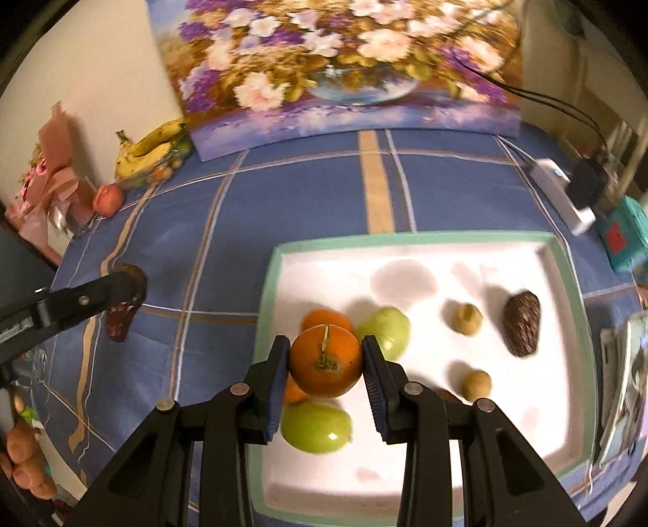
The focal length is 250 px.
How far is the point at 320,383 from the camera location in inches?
4.04

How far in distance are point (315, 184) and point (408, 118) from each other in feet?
0.635

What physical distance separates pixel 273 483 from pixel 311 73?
47.7cm

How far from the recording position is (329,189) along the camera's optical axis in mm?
275

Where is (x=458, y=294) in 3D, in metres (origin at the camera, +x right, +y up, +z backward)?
(0.118, -0.014, -0.193)

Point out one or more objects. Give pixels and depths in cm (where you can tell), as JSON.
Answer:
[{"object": "power strip", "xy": [561, 195]}, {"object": "brown date", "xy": [523, 324], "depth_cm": 14.4}]

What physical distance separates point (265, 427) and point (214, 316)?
0.187m

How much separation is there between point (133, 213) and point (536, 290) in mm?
624

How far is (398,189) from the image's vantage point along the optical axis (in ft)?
0.838

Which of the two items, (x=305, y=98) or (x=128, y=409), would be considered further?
(x=305, y=98)

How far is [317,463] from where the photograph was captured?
0.151 m

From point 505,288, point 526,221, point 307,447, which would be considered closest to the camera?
point 307,447

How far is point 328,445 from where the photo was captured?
13.2cm

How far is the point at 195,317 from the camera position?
23.5cm

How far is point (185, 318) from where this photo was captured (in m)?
0.237

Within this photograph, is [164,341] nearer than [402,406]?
No

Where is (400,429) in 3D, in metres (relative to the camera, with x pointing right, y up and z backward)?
(0.025, -0.048, -0.065)

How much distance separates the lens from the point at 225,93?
293 millimetres
